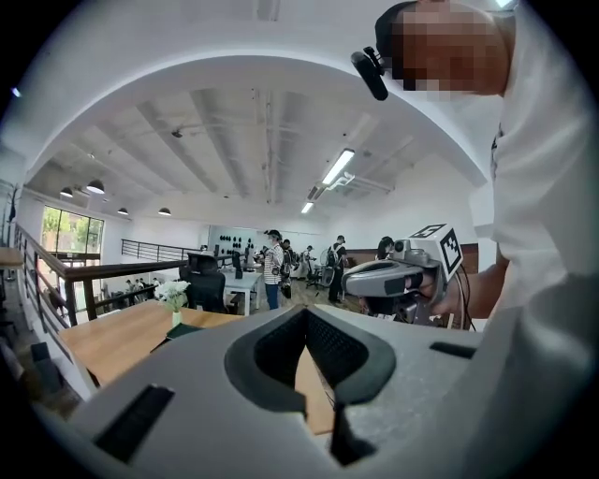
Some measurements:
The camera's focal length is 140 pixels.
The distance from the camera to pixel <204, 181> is 4.56 meters.
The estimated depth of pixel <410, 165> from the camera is 2.36 meters.
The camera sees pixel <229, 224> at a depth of 5.63 meters.
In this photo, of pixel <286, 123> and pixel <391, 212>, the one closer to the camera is pixel <286, 123>.
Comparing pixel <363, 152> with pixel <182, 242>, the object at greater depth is pixel <182, 242>.
